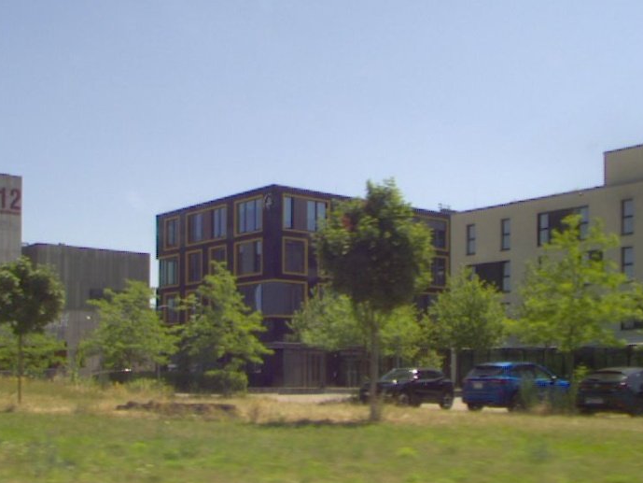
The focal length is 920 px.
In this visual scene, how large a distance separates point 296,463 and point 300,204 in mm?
64267

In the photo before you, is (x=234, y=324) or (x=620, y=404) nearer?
(x=620, y=404)

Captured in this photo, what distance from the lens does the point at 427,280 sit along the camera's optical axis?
23.8 m

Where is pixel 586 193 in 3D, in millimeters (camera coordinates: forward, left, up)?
(65084, -17819, 2925)

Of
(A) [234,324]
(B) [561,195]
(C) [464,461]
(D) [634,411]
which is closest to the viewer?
(C) [464,461]

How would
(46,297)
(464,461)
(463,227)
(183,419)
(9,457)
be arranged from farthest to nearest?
(463,227)
(46,297)
(183,419)
(464,461)
(9,457)

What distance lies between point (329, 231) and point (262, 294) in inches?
2062

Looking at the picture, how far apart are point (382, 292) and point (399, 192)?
3.23 metres

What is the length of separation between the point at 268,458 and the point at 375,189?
11469mm

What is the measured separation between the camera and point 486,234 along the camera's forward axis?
70.9m

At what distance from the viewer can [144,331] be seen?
167 ft

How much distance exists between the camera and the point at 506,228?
7023cm

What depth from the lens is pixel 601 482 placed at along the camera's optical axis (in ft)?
38.1

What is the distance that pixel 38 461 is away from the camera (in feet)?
36.0

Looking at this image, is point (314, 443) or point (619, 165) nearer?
point (314, 443)

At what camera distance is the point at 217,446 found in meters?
15.7

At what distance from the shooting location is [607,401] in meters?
25.5

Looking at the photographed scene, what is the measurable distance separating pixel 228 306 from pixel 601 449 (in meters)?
28.3

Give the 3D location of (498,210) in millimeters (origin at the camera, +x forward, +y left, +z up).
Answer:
(70404, -12997, 2055)

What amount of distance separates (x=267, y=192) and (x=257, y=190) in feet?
5.12

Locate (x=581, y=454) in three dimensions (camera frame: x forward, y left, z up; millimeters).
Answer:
(15100, -4213, -3352)

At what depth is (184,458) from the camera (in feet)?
44.0

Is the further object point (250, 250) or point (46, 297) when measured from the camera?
point (250, 250)
